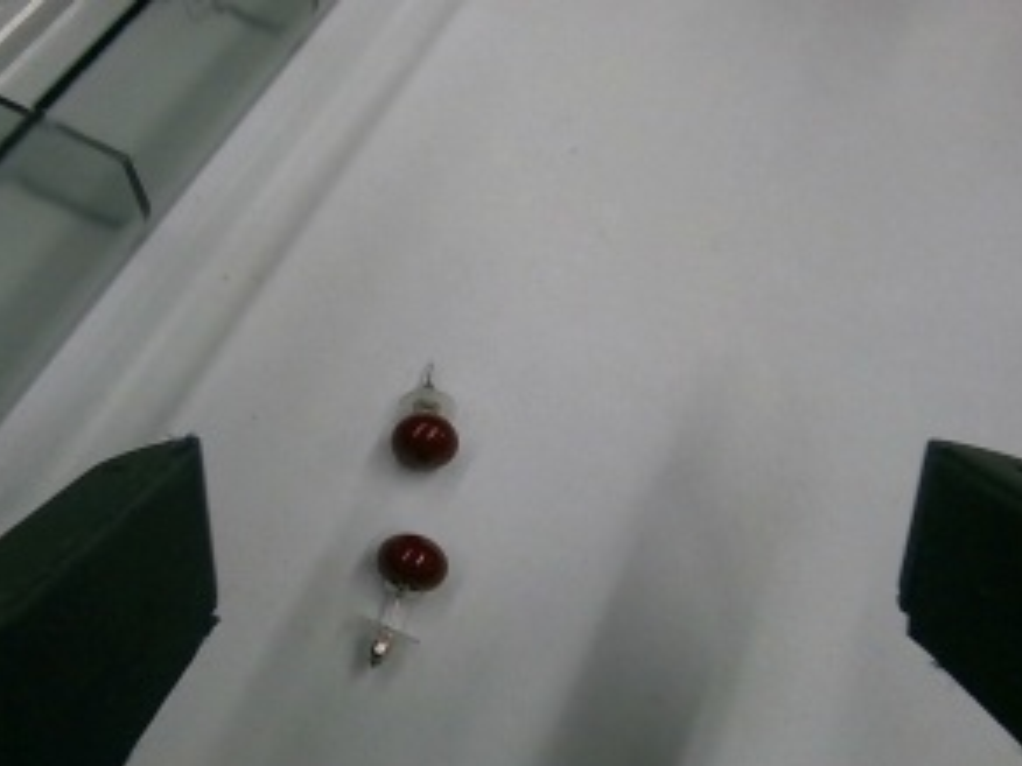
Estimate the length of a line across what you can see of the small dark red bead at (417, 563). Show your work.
Real span: about 1.0 cm
Opposite edges: (379, 563), (446, 563)
Span in the image = 446 - 379 = 67 px
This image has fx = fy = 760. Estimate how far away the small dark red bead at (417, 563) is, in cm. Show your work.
Distance from the camera = focal length * real span / span in the image = 760 * 1.0 / 67 = 11.3 cm
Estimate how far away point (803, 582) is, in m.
0.137
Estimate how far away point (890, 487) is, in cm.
14.6
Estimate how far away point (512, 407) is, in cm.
14.2
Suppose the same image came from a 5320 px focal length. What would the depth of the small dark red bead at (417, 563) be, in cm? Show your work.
Distance from the camera = focal length * real span / span in the image = 5320 * 1.0 / 67 = 79.4 cm
